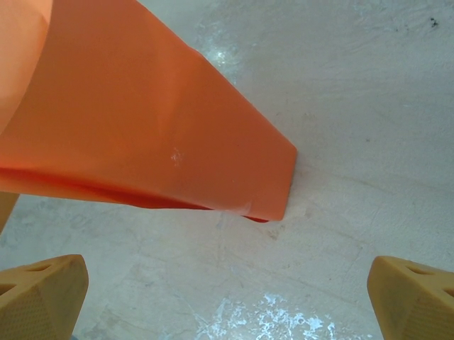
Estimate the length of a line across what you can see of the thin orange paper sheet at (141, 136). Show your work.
True size ≈ 7.5 cm
Endpoints: (134, 204), (154, 17)
Size in the image = √((154 - 134)² + (204 - 17)²) = 188 px
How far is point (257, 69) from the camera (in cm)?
30.3
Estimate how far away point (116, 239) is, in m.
0.354
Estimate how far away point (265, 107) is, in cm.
28.6
